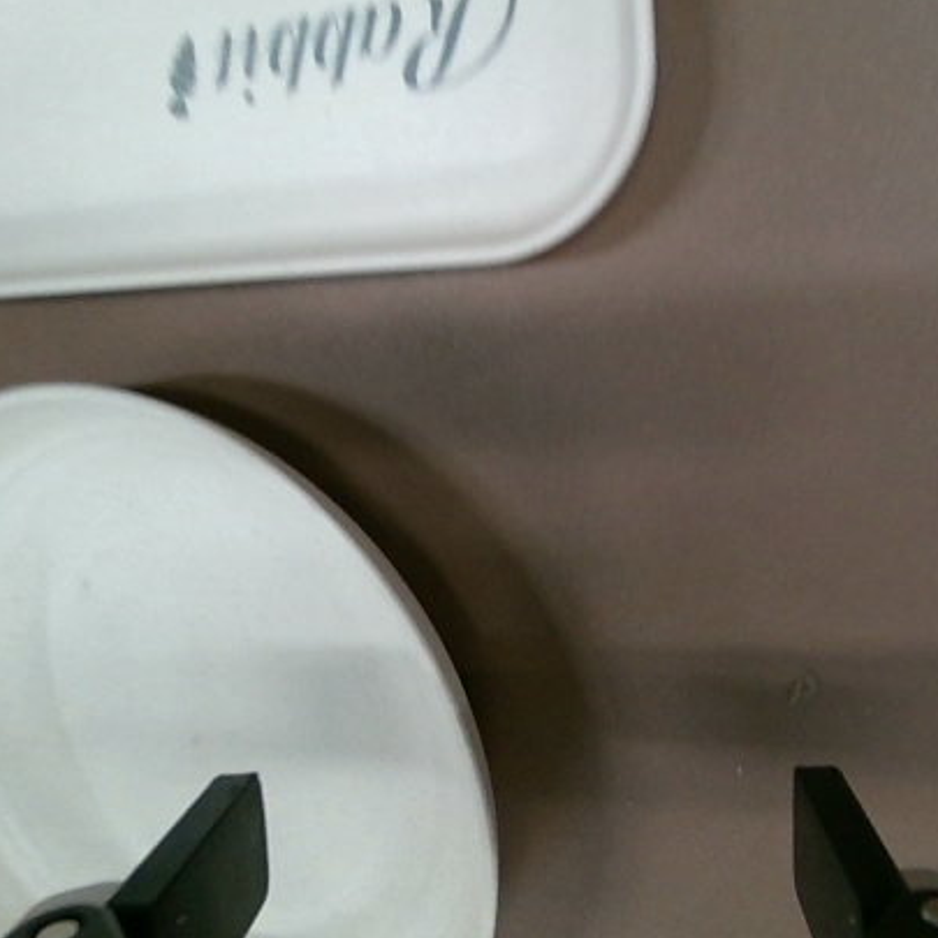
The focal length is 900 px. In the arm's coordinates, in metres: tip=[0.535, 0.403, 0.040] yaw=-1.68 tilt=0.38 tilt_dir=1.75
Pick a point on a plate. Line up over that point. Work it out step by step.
Plate: pixel (107, 605)
Where the gripper would land: (602, 691)
Gap right in the image ~ -0.139 m
Gap up in the image ~ 0.005 m
Image right, in the arm's axes = (cos(yaw), sin(yaw)) = (cos(-1.68), sin(-1.68)) = (-0.109, -0.994)
Image up, in the arm's axes = (-sin(yaw), cos(yaw)) = (0.994, -0.109)
Move = gap right * image right + gap up * image up = -0.139 * (-0.109, -0.994) + 0.005 * (0.994, -0.109) = (0.020, 0.138) m
New position = tip + move = (0.535, 0.403) + (0.020, 0.138) = (0.555, 0.541) m
Distance to move = sqrt(0.020**2 + 0.138**2) = 0.139 m
Lined up before moving (within 0.02 m)? 0.139 >= 0.02, so no
